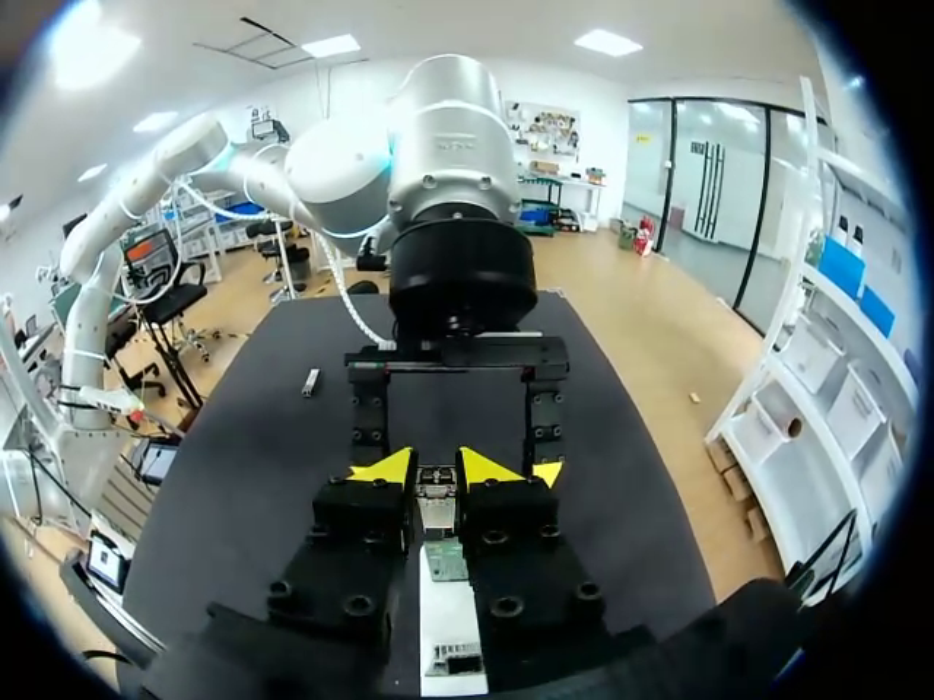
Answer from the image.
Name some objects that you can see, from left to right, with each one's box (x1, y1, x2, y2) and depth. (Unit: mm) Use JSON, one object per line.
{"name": "white plastic bin", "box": [216, 229, 236, 251], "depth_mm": 3467}
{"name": "blue box", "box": [520, 209, 550, 226], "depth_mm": 3524}
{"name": "white plastic bin", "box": [581, 213, 598, 232], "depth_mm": 3775}

